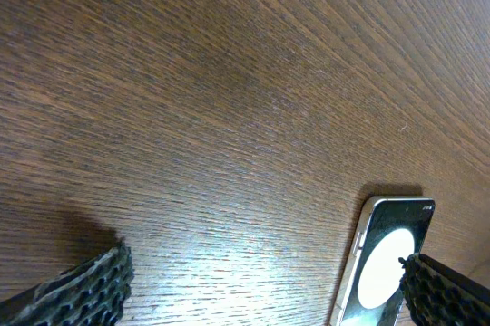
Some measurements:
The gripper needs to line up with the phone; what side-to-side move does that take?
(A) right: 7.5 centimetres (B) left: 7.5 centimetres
A
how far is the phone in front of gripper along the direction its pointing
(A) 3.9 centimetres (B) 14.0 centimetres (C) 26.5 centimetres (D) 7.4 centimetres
D
